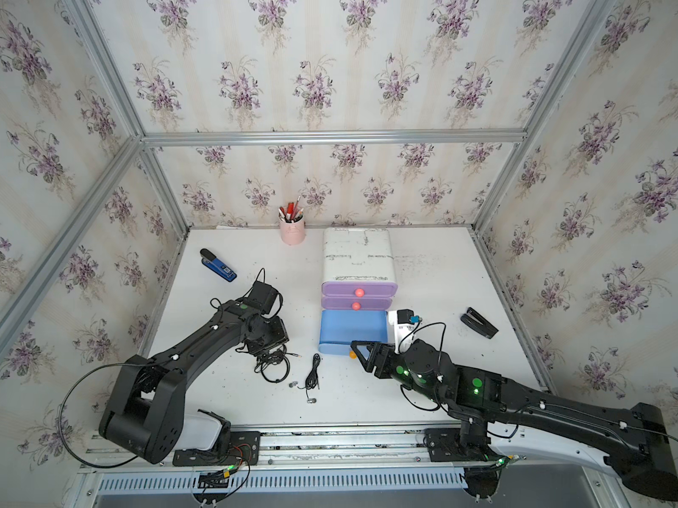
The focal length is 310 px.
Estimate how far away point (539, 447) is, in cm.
56.6
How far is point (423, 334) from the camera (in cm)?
93.8
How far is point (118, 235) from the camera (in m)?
0.893
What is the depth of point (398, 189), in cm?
115.1
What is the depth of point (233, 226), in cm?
126.1
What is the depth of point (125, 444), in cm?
42.1
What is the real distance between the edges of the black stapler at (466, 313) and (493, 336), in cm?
9.7
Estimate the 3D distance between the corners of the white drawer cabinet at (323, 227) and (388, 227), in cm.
18.9
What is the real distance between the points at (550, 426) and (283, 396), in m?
0.589
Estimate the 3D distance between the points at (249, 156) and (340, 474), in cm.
94.6
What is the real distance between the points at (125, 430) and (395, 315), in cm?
50.0
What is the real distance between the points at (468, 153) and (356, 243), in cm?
52.9
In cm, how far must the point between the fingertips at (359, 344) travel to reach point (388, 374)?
10.3
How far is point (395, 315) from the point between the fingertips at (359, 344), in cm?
11.9
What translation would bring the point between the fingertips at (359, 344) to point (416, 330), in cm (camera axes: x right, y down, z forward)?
10.4, -5.3, -8.9
